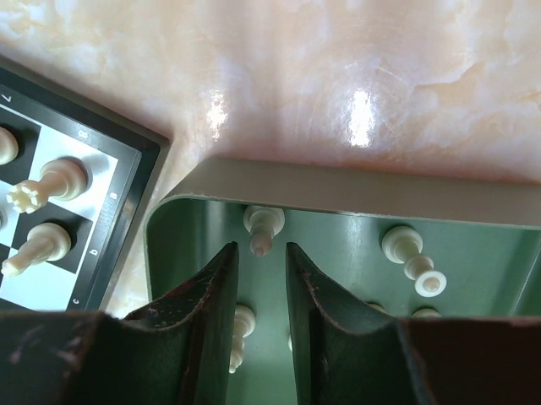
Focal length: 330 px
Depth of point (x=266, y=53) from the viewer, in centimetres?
approximately 13.8cm
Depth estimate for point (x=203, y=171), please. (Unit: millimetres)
approximately 126mm
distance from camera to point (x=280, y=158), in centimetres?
approximately 15.4cm
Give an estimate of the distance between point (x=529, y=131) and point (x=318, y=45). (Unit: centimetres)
approximately 10.3cm
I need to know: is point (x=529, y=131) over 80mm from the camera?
yep
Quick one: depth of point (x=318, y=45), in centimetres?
approximately 13.7cm
